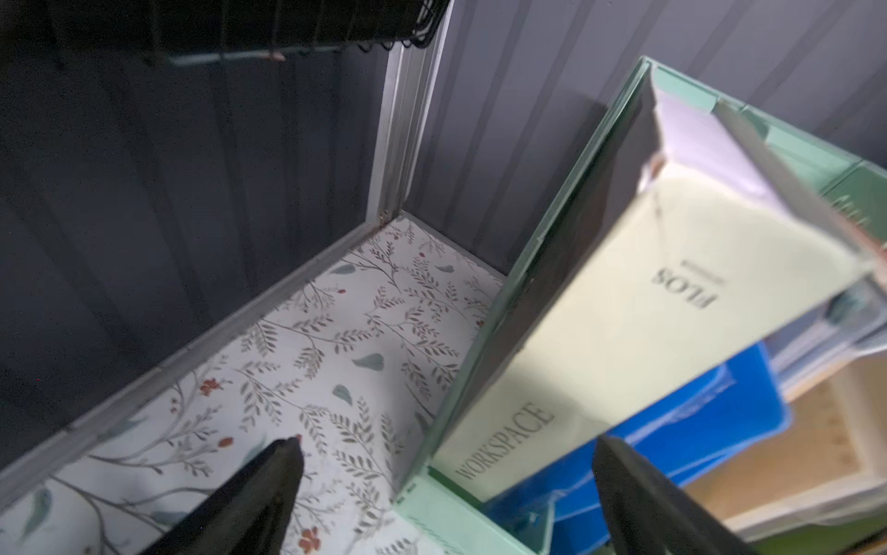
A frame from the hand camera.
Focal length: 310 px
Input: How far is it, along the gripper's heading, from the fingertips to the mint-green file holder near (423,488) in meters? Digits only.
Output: 0.049
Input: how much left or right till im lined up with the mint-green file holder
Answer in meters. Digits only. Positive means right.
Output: -0.011
